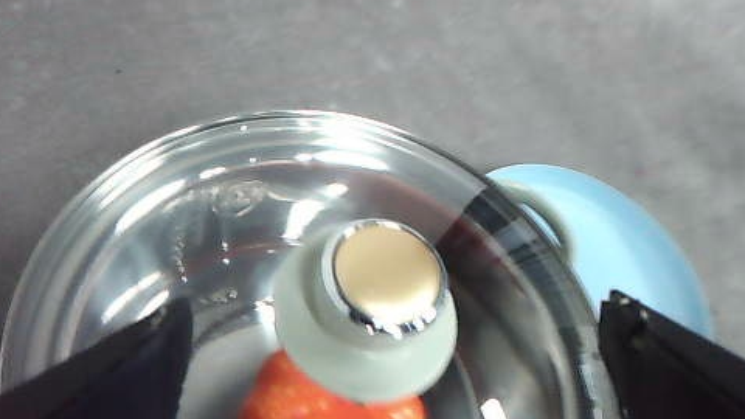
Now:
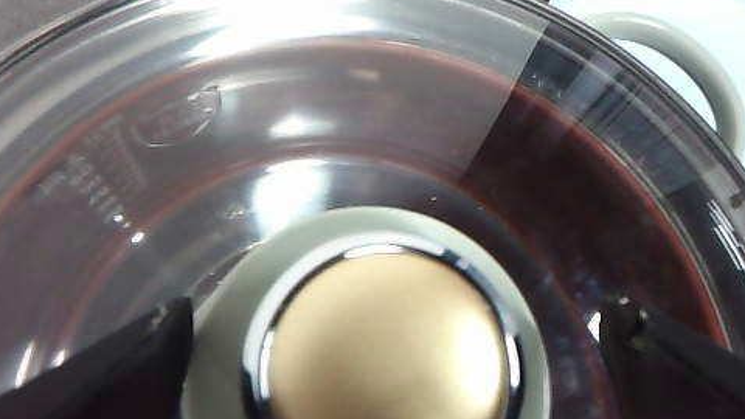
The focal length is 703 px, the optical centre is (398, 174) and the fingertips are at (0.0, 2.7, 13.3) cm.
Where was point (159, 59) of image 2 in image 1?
[247, 157]
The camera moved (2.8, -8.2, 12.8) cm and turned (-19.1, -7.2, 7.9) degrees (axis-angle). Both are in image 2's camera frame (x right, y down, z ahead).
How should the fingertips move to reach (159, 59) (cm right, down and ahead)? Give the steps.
In image 1: (247, 157)
Lens distortion: small
With the camera's turn undone = (247, 157) rotated by (19.1, 7.2, -7.9) degrees = (314, -69)
Shift in x = 314 - 159 = 155 px
Pixels from centre = 314 - 398 = -84 px
Depth = (focal length · move right - pixels from centre · move ahead) / shift = (703 · 2.8 - (-84) · 12.8) / 155 = (1968.4 - (-1075.2)) / 155 = 3043.6 / 155 = 19.6 cm
Right of the camera = (x - centre x) · depth / focal length = (159 - 398) · 19.6 / 703 = -6.7 cm
Down from the camera = (y - centre y) · depth / focal length = (59 - 174) · 19.6 / 703 = -3.2 cm
Offset = (right, down, depth) - fingertips = (-6.7, -3.2, 19.6) - (0.0, 2.7, 13.3) = (-6.7, -5.9, 6.3) cm
Between the fingers? no
